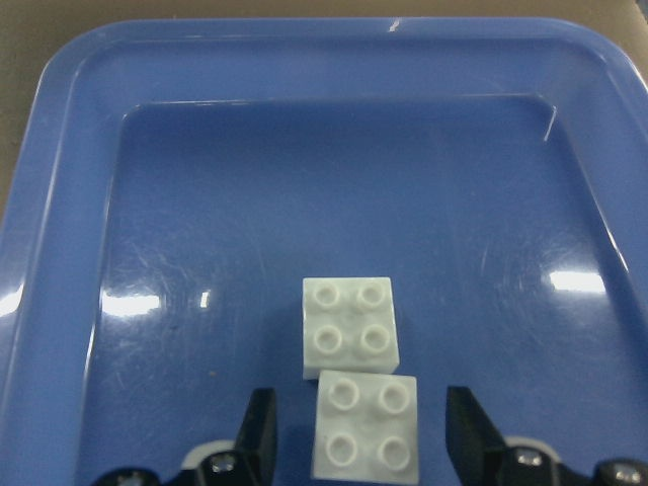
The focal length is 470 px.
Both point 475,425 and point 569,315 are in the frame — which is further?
point 569,315

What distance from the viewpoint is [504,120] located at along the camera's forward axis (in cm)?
23.4

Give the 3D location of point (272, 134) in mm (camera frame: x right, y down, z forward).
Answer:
(-27, -50, 222)

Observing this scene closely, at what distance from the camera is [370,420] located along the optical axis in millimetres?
143

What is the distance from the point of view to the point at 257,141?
22.0cm

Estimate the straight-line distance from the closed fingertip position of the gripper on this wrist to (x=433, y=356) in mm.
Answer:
36

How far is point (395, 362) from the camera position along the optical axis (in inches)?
6.01

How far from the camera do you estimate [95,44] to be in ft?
0.666

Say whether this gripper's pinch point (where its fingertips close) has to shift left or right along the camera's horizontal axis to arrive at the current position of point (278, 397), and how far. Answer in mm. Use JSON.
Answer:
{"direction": "left", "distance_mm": 29}

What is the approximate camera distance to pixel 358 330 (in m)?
0.157

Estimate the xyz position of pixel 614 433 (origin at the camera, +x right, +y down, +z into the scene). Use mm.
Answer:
(101, 69, 165)

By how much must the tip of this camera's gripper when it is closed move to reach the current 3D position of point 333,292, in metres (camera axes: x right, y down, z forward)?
(-0.010, -0.042, 0.002)

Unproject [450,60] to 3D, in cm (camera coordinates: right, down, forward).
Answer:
(5.8, -8.7, 22.6)

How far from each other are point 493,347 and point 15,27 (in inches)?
11.42

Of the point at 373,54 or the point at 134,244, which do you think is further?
the point at 373,54

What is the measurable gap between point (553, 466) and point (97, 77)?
220 mm

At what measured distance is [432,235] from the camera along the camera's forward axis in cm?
20.0

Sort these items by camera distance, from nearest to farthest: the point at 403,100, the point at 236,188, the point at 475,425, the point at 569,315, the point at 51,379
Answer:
1. the point at 475,425
2. the point at 51,379
3. the point at 569,315
4. the point at 236,188
5. the point at 403,100

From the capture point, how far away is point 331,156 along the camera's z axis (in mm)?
218

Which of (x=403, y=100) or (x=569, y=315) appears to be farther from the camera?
(x=403, y=100)

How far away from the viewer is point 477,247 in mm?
198

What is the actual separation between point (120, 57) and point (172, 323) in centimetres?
12.2

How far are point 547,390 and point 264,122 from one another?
16.7 cm

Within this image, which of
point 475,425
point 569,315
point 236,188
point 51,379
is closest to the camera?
point 475,425

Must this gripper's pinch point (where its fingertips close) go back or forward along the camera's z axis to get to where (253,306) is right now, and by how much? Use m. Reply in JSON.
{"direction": "forward", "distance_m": 0.021}

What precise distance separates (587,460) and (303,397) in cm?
10.0

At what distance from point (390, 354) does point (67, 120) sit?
15.5cm
